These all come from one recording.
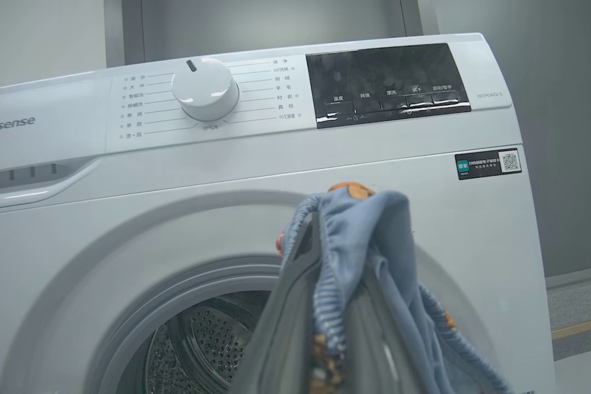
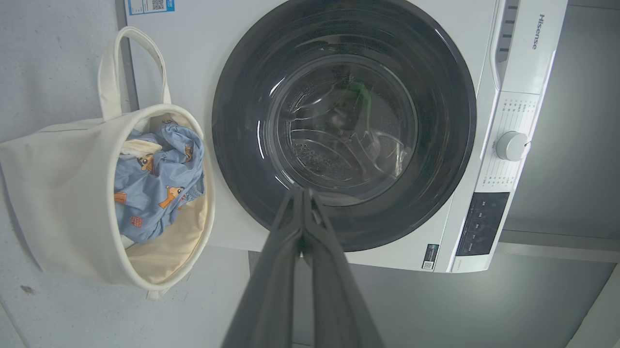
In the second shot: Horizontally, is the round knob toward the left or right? right
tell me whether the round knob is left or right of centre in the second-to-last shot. left
